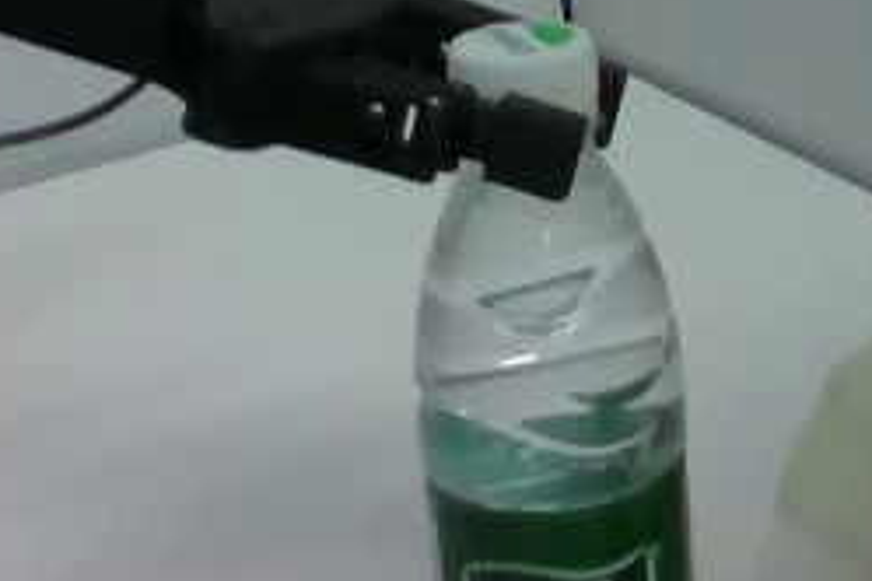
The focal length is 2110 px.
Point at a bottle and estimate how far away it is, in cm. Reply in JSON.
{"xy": [551, 383], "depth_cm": 44.5}
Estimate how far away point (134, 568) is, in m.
0.625
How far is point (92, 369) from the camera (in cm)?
75.0
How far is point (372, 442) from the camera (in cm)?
68.4
